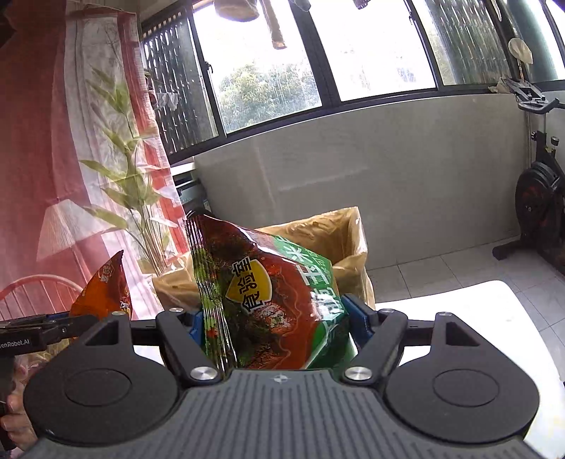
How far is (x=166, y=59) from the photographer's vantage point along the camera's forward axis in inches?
60.95

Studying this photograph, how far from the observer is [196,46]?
142.8 centimetres

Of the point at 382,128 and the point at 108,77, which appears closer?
the point at 108,77

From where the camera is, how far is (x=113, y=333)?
0.075 metres

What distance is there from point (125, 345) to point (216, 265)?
0.225ft

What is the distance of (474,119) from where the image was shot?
3.822 feet

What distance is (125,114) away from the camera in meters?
0.724

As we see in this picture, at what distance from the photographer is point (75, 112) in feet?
1.769

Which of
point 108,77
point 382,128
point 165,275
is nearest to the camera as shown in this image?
point 165,275

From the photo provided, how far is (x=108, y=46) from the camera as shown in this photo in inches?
24.34

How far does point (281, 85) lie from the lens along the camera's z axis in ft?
4.855

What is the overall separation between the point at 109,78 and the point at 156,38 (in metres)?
1.379

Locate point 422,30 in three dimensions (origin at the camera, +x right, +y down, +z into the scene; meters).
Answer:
(0.908, -1.303, 1.126)

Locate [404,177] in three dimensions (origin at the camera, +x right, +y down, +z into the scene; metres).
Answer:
(0.722, -0.326, 1.397)

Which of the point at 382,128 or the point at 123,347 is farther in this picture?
the point at 382,128

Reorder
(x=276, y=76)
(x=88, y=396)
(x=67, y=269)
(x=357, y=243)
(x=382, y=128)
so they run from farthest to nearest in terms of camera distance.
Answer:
(x=276, y=76) > (x=382, y=128) > (x=67, y=269) > (x=357, y=243) > (x=88, y=396)

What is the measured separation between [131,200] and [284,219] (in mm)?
1012

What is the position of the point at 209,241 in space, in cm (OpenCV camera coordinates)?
(-3.6, 0.4, 13.0)

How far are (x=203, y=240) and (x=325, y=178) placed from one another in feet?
4.692

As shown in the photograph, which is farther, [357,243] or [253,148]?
[253,148]

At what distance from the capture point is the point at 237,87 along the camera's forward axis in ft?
4.997

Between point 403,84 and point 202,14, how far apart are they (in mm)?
1461

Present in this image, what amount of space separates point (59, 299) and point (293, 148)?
134.6cm
